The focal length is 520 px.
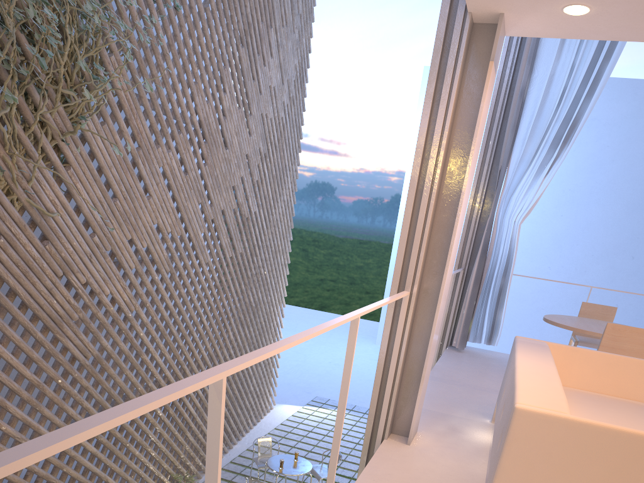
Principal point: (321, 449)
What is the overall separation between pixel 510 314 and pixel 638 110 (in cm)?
321

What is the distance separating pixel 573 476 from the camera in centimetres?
110

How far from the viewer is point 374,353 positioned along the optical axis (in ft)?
30.1

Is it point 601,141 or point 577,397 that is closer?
point 577,397

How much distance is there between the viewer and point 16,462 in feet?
1.09

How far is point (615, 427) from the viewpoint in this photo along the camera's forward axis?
1041mm

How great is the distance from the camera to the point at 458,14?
1.30m

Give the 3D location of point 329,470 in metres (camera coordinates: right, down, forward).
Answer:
(0.02, 0.05, 1.22)

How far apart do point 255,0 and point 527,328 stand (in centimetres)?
686

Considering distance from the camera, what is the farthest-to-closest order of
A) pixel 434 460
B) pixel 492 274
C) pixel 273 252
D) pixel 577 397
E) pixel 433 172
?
pixel 273 252 → pixel 492 274 → pixel 577 397 → pixel 434 460 → pixel 433 172

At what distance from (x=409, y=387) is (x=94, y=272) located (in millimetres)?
1613

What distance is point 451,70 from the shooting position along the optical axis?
1.34 meters

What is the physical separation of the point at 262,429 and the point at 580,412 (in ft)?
13.1

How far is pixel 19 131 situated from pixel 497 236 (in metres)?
2.48

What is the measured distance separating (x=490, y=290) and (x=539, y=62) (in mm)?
1176

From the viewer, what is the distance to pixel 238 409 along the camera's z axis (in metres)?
4.76

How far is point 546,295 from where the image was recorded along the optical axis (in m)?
8.65

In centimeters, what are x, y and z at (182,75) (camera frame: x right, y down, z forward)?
(-74, -199, 275)

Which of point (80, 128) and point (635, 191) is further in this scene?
point (635, 191)

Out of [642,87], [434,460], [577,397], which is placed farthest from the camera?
[642,87]

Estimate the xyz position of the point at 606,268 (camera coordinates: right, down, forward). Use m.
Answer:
(4.53, -2.88, 8.23)

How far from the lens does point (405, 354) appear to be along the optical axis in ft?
5.47

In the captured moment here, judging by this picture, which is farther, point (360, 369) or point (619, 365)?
point (360, 369)
